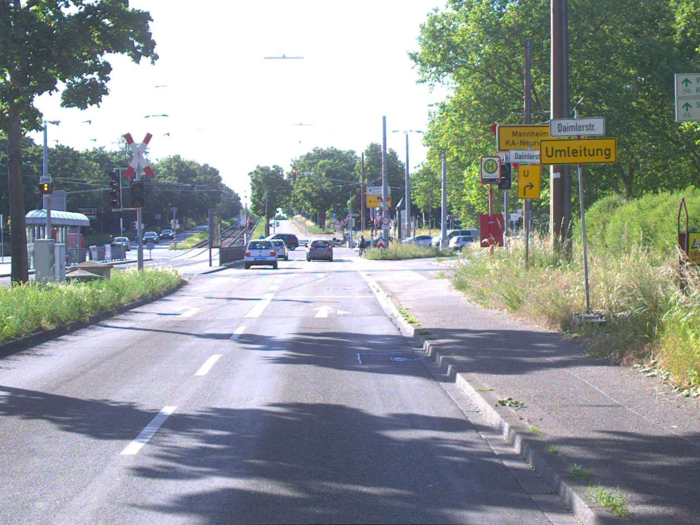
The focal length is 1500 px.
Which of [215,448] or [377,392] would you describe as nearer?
[215,448]

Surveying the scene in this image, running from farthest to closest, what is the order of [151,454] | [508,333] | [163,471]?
[508,333] → [151,454] → [163,471]

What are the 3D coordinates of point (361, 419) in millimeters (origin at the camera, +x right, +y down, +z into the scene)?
(96, 1336, 12848)

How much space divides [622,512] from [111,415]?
6.22m

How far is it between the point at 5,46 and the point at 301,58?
33.4m

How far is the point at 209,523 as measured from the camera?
8.25 m

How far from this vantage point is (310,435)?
461 inches

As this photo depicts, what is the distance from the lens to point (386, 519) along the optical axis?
27.2 feet

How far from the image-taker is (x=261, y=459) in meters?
10.4

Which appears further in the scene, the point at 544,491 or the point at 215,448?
the point at 215,448

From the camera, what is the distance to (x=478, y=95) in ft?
257

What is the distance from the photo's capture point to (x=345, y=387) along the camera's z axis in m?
15.5

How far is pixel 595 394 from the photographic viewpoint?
538 inches

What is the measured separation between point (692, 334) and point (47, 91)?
606 inches

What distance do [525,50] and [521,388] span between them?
211 feet

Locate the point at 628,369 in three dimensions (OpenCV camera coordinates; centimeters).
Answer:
(293, 111, 1573)

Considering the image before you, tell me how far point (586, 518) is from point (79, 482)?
3.24m

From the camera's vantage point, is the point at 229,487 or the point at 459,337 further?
the point at 459,337

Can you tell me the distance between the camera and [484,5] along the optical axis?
262 feet

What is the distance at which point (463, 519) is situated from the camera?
832 centimetres

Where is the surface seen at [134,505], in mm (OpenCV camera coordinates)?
(-1240, 1391, 8627)

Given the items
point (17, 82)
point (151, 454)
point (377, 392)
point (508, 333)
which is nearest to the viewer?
point (151, 454)

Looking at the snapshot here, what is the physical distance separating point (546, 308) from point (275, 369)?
6136mm
